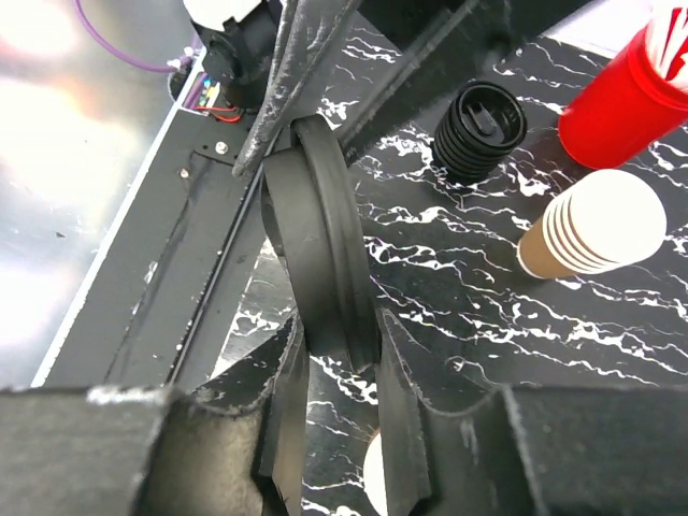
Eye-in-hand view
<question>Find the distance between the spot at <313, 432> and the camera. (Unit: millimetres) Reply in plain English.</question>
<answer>The camera is separated from the spot at <313, 432> by 446 mm.</answer>
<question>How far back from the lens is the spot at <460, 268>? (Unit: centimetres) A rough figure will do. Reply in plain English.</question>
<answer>The spot at <460, 268> is at a depth of 50 cm.</answer>
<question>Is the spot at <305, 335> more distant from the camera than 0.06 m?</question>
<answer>Yes</answer>
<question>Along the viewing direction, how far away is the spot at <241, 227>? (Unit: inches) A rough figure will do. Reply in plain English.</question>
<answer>In this image, the depth of the spot at <241, 227> is roughly 20 in.</answer>
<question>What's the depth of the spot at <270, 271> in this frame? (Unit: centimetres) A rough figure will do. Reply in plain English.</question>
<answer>The z-distance from the camera to the spot at <270, 271> is 49 cm.</answer>
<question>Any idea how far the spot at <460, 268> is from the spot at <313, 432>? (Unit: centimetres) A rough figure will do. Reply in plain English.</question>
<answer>The Euclidean distance from the spot at <460, 268> to the spot at <313, 432> measures 25 cm.</answer>
